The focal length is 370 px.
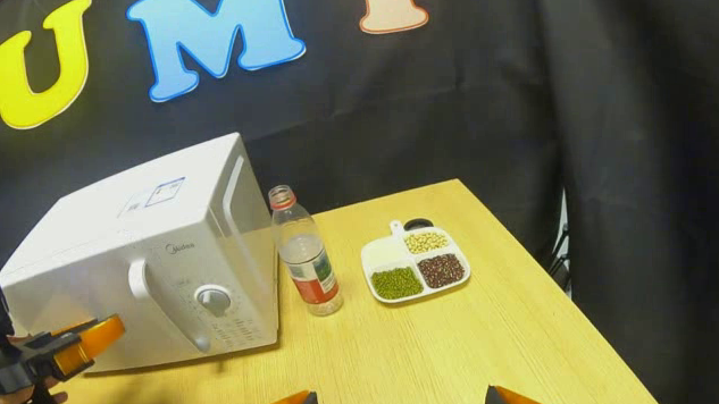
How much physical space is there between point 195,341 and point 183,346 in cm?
2.9

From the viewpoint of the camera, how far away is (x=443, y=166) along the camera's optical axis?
32.06 inches

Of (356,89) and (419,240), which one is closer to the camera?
(419,240)

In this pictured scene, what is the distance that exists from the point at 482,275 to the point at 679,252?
403 millimetres

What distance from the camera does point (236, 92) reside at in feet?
2.186

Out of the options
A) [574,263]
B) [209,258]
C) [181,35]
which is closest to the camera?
[209,258]

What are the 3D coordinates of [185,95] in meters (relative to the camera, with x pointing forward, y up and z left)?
(0.643, 0.249, 0.349)

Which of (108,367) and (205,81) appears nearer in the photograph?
(108,367)

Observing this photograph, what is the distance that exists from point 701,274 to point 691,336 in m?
0.159

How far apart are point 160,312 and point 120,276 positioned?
0.069 meters

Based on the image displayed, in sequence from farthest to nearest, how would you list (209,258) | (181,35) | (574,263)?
1. (574,263)
2. (181,35)
3. (209,258)

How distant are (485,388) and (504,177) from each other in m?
0.633

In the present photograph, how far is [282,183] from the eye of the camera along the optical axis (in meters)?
0.755

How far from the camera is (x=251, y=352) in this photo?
0.468 m

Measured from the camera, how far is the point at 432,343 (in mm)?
423

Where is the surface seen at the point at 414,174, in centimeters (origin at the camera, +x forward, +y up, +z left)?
(81.1, 7.2, -12.1)

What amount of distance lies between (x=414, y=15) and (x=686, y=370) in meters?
1.035

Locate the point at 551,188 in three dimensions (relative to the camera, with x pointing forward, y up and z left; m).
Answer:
(0.811, 0.049, -0.471)

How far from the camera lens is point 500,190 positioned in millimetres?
860

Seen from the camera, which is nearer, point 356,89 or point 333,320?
point 333,320

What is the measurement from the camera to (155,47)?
58.5 cm

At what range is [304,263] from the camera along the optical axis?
455 millimetres

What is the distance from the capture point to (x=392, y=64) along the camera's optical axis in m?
0.707
